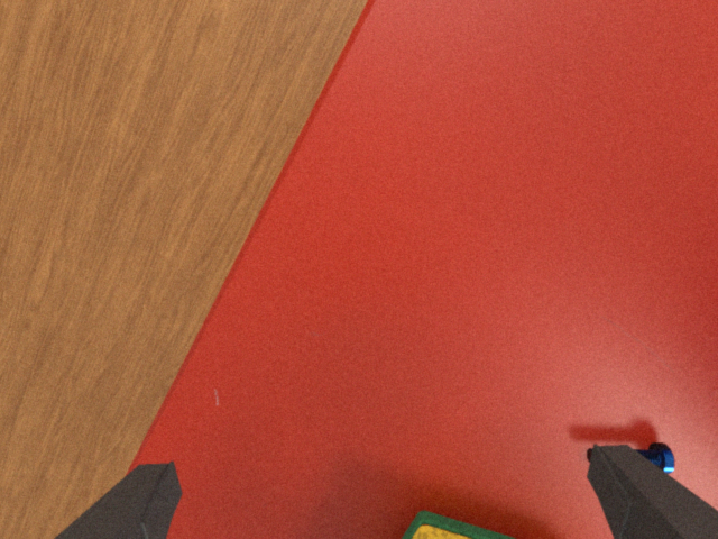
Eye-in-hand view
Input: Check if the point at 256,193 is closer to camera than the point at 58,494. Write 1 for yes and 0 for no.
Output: 1
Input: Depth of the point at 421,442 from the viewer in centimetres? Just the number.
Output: 18.4
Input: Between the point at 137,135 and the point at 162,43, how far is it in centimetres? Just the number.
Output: 19.3
